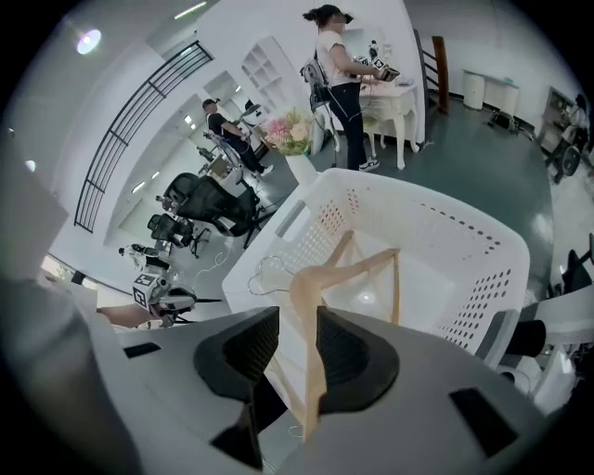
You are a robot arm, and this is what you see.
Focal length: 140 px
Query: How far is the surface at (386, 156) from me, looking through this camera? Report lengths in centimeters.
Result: 137.0cm
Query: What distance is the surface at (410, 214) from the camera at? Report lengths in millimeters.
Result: 198mm
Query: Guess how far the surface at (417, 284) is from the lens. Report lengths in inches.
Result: 10.2in
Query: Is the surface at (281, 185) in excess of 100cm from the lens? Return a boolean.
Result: True
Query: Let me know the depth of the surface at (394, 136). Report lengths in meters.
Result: 1.260m
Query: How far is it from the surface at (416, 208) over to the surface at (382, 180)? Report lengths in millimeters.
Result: 69mm
